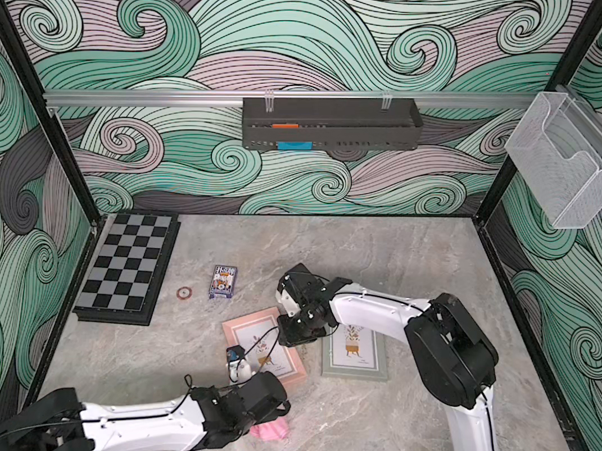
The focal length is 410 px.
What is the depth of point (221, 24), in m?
0.861
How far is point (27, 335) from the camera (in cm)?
94.8
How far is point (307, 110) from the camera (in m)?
0.973
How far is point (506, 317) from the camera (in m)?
1.018
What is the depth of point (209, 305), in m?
1.041
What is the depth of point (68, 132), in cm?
106.1
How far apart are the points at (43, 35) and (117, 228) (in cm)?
50.1
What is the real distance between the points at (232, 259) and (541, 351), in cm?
81.2
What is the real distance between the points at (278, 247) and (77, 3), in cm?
72.6
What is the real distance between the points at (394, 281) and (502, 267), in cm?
35.1
